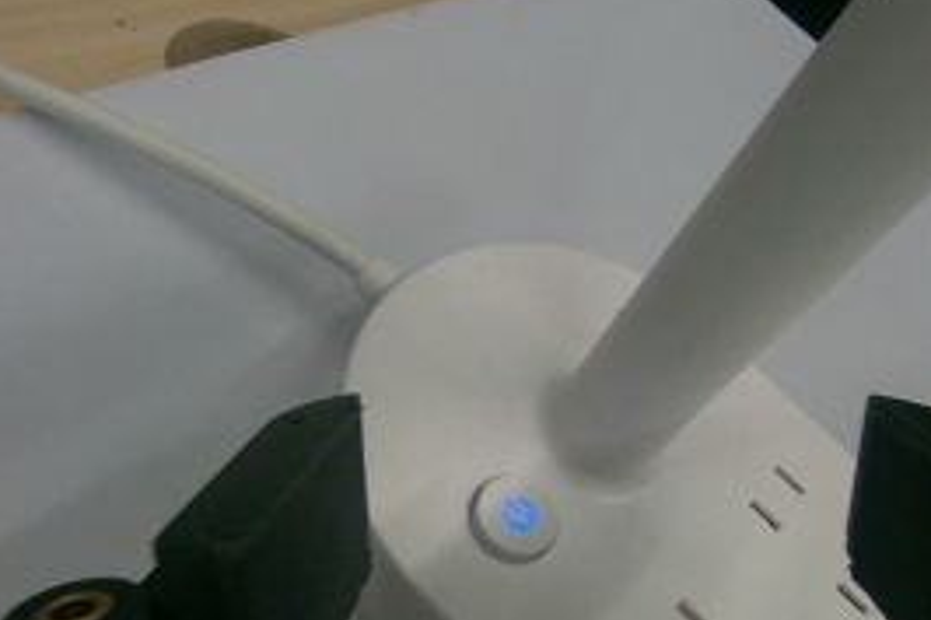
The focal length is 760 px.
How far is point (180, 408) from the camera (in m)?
0.15
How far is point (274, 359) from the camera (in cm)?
16.8
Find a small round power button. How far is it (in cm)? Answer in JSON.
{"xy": [512, 516], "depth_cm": 13.4}
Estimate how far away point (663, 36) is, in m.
0.31
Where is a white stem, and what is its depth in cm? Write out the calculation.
Pixel: (834, 187)
Opposite edges: (766, 117), (879, 237)
Size in the image = √((879 − 766)² + (237 − 117)²) = 165 px
Actual size ≈ 2.1 cm
Distance = focal length × actual size / size in the image = 760 × 2.1 / 165 = 9.7 cm
